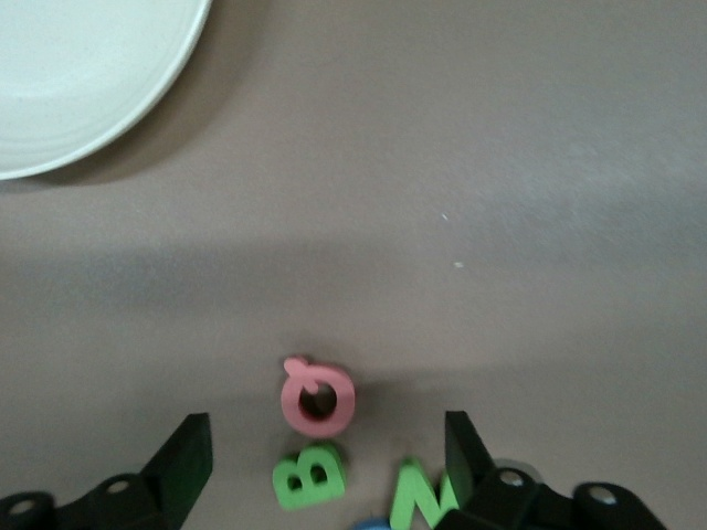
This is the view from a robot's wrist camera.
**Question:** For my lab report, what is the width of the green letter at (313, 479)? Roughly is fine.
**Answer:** roughly 3 cm

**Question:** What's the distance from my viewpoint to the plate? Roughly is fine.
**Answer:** It's 19 cm away.

